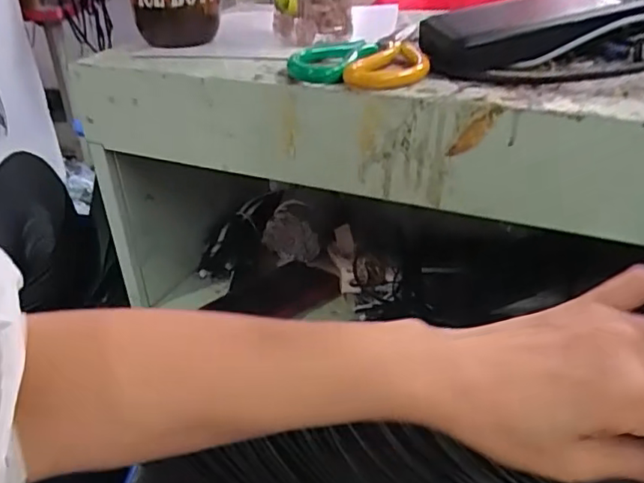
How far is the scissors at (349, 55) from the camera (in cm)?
45.2
